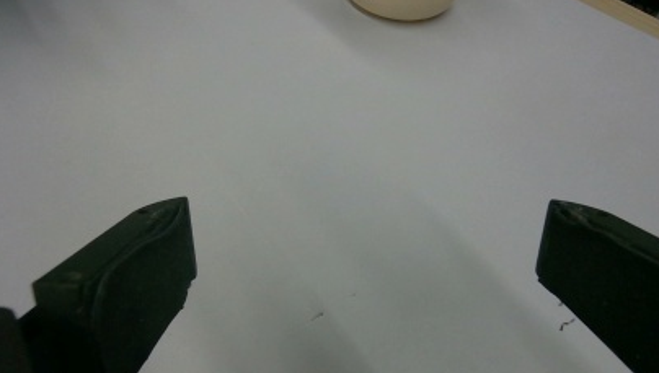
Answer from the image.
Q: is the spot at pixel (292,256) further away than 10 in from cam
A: No.
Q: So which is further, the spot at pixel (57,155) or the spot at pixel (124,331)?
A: The spot at pixel (57,155).
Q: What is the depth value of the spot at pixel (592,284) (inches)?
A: 2.9 in.
